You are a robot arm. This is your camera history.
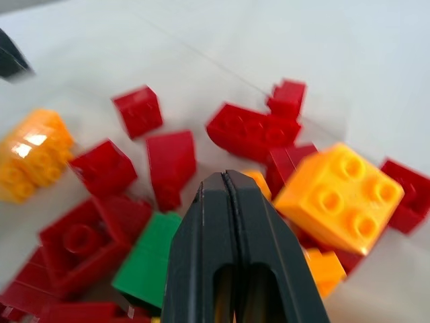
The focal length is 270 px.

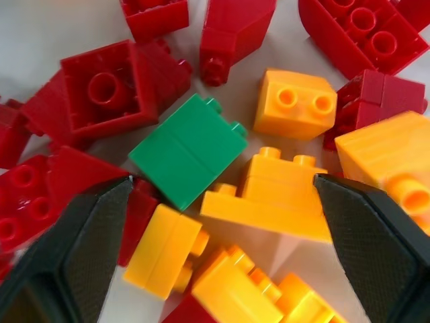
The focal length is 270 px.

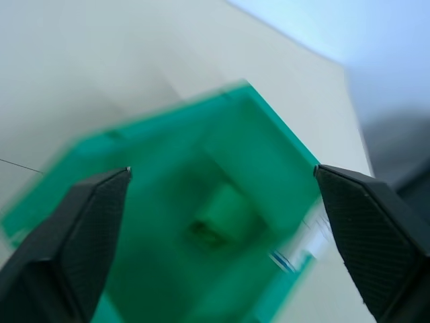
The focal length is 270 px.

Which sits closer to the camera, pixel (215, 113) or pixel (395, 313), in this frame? pixel (395, 313)
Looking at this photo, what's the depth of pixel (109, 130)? 5.2 inches
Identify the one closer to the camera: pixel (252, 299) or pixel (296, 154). pixel (252, 299)
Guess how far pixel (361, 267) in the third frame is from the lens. 2.9 inches
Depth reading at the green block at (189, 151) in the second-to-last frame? 4.1 inches
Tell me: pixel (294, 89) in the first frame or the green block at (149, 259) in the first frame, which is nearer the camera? the green block at (149, 259) in the first frame
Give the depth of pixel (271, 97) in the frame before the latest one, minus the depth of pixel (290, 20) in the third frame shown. -14.7 inches
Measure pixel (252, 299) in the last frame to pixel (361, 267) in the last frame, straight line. 3.7 inches
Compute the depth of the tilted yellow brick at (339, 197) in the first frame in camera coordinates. 4.3 inches
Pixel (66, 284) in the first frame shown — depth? 4.5 inches
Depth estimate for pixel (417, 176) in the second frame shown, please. 3.4 inches
